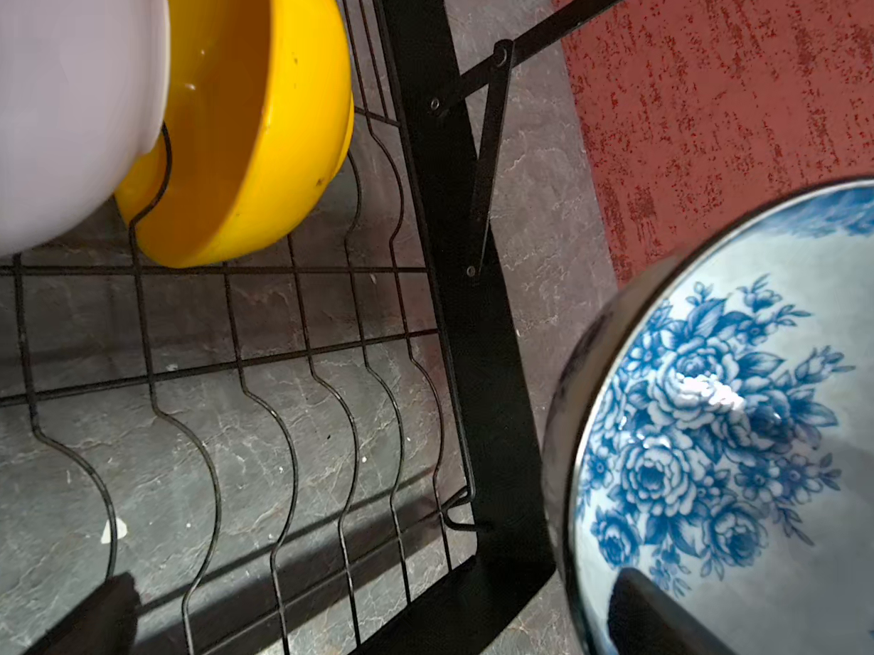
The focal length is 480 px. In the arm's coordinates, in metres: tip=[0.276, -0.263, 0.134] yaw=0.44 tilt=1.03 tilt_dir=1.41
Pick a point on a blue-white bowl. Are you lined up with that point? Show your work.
Blue-white bowl: at (802, 442)
Going straight down, the gripper lands at: (140, 552)
Offset right in the picture ≈ 0.109 m
Offset up in the picture ≈ 0.032 m
Picture right, in the arm's axes = (cos(yaw), sin(yaw)) = (cos(0.44), sin(0.44)) = (0.905, 0.426)
Picture up, in the arm's axes = (-sin(yaw), cos(yaw)) = (-0.426, 0.905)
Move = offset right * picture right + offset up * picture up = 0.109 * (0.905, 0.426) + 0.032 * (-0.426, 0.905) = (0.085, 0.075) m
Target = tip + move = (0.276, -0.263) + (0.085, 0.075) = (0.361, -0.188) m
Length of the move = sqrt(0.085^2 + 0.075^2) = 0.113 m
Lined up (within 0.02 m)? 0.113 >= 0.02, so no
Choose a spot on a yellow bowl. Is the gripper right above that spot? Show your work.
Yellow bowl: at (262, 107)
Going straight down, the gripper lands at: (140, 552)
Offset right in the picture ≈ -0.023 m (measured in the arm's xy plane; from this camera angle, the point appears right of the landing spot)
Offset up in the picture ≈ 0.107 m
Picture right, in the arm's axes = (cos(yaw), sin(yaw)) = (cos(0.44), sin(0.44)) = (0.905, 0.426)
Picture up, in the arm's axes = (-sin(yaw), cos(yaw)) = (-0.426, 0.905)
Move = offset right * picture right + offset up * picture up = -0.023 * (0.905, 0.426) + 0.107 * (-0.426, 0.905) = (-0.066, 0.087) m
Target = tip + move = (0.276, -0.263) + (-0.066, 0.087) = (0.210, -0.176) m
Length of the move = sqrt((-0.066)^2 + 0.087^2) = 0.109 m
Lined up (within 0.02 m)? 0.109 >= 0.02, so no
